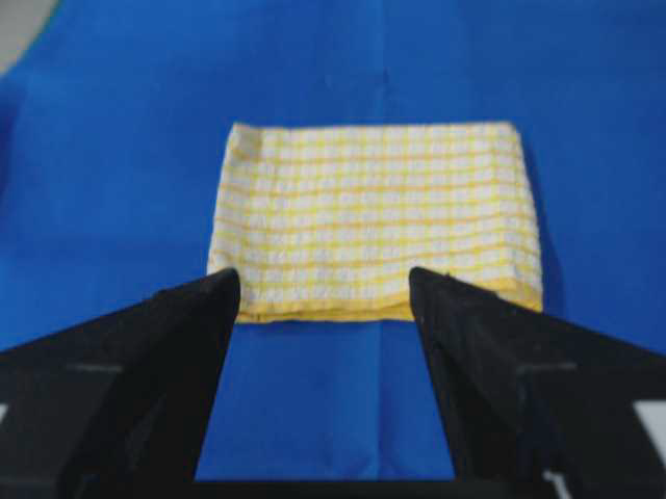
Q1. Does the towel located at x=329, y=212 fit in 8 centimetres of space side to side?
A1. Nope

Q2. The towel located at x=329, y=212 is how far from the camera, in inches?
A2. The towel located at x=329, y=212 is at a depth of 15 inches.

